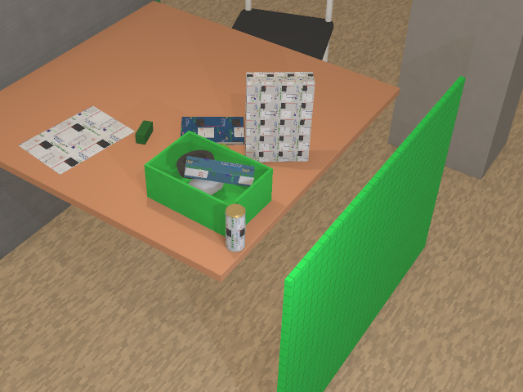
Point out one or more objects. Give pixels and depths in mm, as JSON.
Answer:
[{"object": "book", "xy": [216, 128], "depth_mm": 2422}, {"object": "block", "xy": [144, 132], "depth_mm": 2352}]

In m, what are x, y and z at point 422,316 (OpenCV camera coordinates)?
(0.587, 0.441, 2.751)

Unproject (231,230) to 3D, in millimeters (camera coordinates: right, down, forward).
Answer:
(-78, 91, 1969)

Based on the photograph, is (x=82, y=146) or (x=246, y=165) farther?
(x=82, y=146)

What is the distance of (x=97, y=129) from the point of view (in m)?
2.420

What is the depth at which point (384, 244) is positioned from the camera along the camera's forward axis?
7.971ft

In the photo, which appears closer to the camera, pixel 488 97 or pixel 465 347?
pixel 465 347

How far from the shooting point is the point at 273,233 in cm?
305.4

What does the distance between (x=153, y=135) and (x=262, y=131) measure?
0.388m

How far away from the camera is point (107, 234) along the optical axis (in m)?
3.025

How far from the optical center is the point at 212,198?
2.006 metres

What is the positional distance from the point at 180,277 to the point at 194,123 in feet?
2.286

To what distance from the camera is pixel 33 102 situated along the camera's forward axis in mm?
2523

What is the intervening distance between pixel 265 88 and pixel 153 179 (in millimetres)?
410

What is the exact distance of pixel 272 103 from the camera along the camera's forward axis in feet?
7.134

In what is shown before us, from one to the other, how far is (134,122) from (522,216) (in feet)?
5.614

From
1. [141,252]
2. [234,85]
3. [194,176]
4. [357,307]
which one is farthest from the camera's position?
[141,252]

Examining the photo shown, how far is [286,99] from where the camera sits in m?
2.168
